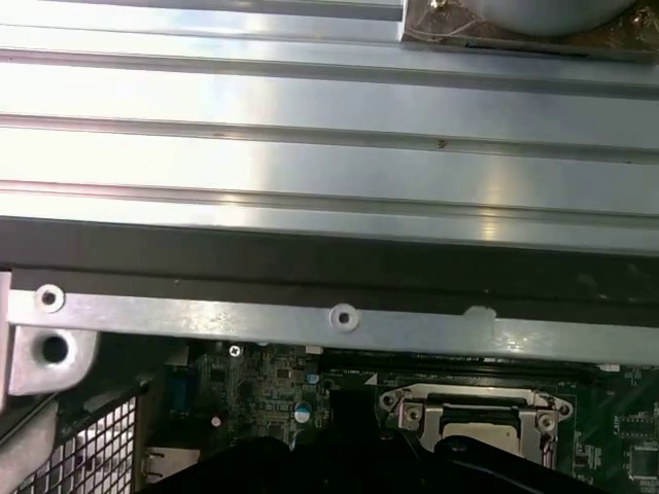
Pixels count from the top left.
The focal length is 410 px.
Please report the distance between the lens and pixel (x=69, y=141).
About 24.4 cm
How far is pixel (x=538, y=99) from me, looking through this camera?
About 24.7 cm
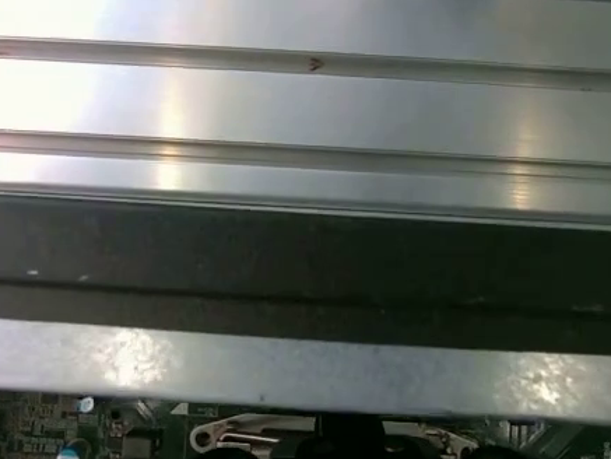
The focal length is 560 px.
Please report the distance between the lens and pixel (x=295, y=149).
About 23.2 cm
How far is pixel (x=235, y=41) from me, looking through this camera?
About 23.1 cm
